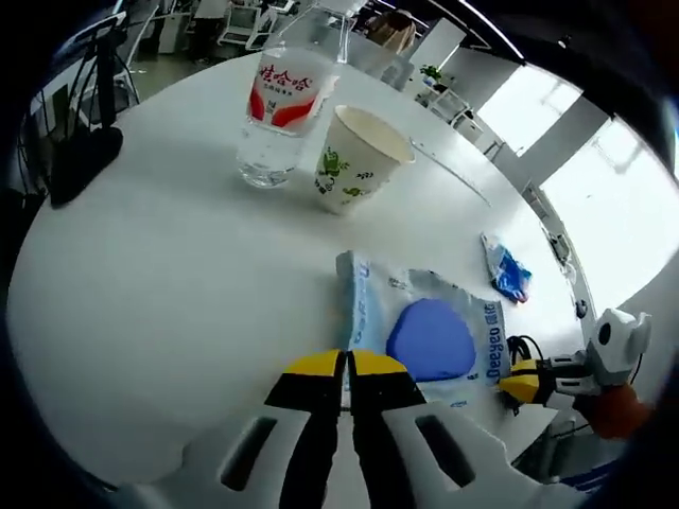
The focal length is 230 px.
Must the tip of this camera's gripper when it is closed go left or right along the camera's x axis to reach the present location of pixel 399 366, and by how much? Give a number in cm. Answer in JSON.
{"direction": "right", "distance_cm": 2.6}

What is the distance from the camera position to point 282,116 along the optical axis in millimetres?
121

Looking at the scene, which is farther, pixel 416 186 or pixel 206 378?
pixel 416 186

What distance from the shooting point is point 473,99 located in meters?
3.282

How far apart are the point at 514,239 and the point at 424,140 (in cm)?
34.5

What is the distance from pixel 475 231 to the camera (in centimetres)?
34.3

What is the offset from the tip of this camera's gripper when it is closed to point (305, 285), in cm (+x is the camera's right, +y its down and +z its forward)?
(-2.6, -2.7, 3.0)

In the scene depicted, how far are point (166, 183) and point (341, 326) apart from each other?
0.182m

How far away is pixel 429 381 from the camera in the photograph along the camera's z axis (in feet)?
0.504

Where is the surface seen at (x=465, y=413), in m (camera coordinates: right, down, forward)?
(0.116, 0.157, 0.154)

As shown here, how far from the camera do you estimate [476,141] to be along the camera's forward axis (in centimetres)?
302.1

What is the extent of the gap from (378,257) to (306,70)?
160mm

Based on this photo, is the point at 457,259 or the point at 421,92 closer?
the point at 457,259

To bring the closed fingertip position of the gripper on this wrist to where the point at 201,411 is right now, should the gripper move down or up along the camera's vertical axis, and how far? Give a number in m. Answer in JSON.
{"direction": "down", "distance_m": 0.039}

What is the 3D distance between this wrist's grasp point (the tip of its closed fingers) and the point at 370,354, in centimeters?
2.9

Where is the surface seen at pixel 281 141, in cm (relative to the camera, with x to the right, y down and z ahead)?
(-4.6, -7.9, 14.0)

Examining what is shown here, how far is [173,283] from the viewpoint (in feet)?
0.359

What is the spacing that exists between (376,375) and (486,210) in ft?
1.640

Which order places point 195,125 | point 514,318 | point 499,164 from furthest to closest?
1. point 499,164
2. point 514,318
3. point 195,125

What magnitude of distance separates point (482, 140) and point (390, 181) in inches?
157.64

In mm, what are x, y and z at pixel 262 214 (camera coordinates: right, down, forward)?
(-66, -30, 167)

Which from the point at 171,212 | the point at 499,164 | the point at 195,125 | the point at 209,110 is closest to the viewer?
the point at 171,212

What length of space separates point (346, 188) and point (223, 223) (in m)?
0.098

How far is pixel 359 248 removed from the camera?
195mm

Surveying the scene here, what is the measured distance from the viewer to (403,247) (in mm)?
225

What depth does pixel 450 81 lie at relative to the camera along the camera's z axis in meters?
3.823

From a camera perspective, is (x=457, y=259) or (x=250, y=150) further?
(x=457, y=259)
